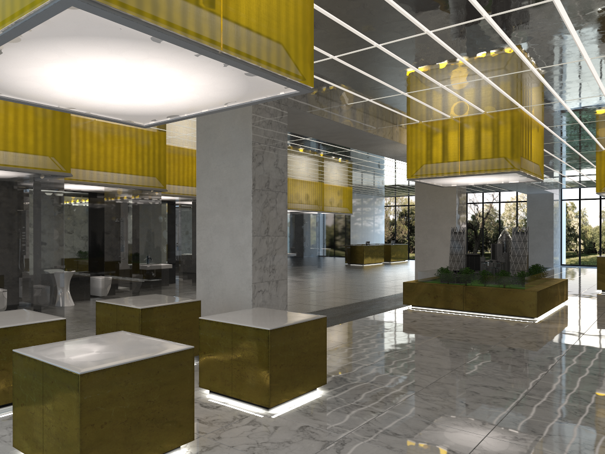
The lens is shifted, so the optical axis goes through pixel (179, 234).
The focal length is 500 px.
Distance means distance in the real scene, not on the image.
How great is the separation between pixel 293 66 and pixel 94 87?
2.33 m

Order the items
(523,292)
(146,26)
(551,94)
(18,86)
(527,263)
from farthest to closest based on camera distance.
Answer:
(527,263) > (523,292) > (551,94) > (18,86) > (146,26)

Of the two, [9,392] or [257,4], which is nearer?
[257,4]

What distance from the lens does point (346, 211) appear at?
37.6 metres

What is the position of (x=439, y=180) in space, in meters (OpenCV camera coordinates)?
(8.44, -1.75, 16.37)

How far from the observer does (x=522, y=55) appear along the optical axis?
9984mm

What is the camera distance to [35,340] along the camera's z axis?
7.16 metres

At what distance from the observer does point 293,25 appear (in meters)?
5.74

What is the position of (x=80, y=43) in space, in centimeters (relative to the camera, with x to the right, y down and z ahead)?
(-90, -174, 459)

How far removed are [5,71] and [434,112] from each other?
42.7 ft

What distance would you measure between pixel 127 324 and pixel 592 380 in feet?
25.6

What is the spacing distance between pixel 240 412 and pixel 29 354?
3082mm

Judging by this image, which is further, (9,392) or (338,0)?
(338,0)

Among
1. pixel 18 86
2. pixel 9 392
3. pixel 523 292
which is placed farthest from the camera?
pixel 523 292

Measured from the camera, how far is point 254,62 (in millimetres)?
5224

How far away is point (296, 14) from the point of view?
580 cm

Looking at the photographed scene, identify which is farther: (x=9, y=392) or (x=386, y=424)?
(x=9, y=392)

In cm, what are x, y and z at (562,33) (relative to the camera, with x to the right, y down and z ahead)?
(665, -348, 875)

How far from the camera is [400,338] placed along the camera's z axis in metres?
11.7

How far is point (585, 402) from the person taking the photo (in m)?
7.25

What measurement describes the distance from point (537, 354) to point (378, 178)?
23330 millimetres

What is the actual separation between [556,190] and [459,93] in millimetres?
32519

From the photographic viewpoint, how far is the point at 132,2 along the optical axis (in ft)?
13.3
